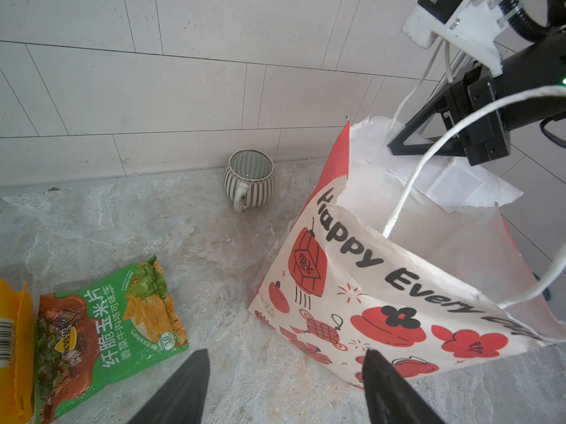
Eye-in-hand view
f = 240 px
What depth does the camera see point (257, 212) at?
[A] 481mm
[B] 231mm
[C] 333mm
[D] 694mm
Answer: A
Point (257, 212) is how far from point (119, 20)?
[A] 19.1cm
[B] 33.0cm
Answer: B
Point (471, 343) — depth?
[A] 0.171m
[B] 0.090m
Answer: A
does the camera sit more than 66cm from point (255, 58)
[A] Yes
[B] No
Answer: B
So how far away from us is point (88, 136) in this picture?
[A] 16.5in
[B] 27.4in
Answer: A
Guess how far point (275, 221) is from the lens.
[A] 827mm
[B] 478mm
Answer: B
